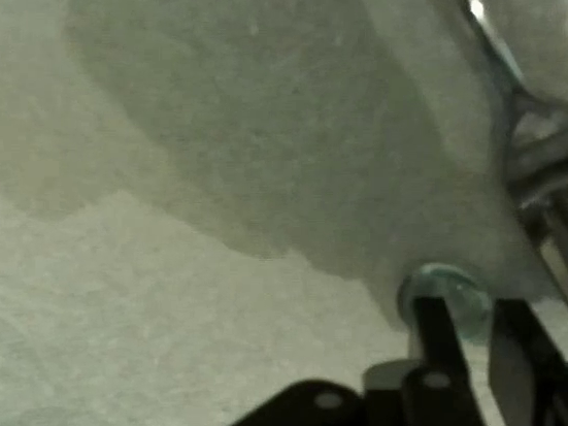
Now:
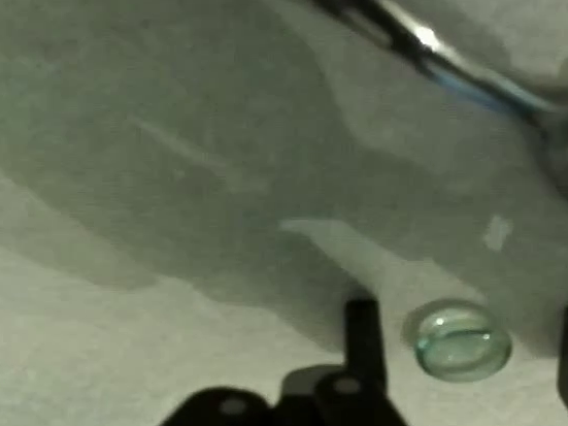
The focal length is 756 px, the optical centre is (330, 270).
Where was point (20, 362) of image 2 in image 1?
[38, 272]
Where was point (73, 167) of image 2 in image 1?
[150, 92]
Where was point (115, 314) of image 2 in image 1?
[136, 245]
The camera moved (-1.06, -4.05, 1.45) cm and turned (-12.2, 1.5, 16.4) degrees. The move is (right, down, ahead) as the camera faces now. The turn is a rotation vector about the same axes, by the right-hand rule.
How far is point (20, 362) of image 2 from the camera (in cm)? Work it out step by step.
Match in image 1: (38, 272)
Lens distortion: small
Corrected for the turn = (38, 272) rotated by (12.2, -1.5, -16.4) degrees = (2, 198)
Disparity in y = 198 - 362 = -164 px
Pixels from centre = 198 - 270 = -72 px
Depth = (focal length · move down - pixels from centre · move ahead) / disparity = (756 · (-4.05) - (-72) · 1.45) / (-164) = (-3061.8 - (-104.4)) / (-164) = -2957.4 / (-164) = 18.0 cm
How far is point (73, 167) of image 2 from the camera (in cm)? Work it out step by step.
Match in image 1: (150, 92)
Lens distortion: small
Corrected for the turn = (150, 92) rotated by (12.2, -1.5, -16.4) degrees = (45, -22)
Disparity in y = -22 - 167 = -189 px
Pixels from centre = -22 - 270 = -292 px
Depth = (focal length · move down - pixels from centre · move ahead) / disparity = (756 · (-4.05) - (-292) · 1.45) / (-189) = (-3061.8 - (-423.4)) / (-189) = -2638.4 / (-189) = 14.0 cm
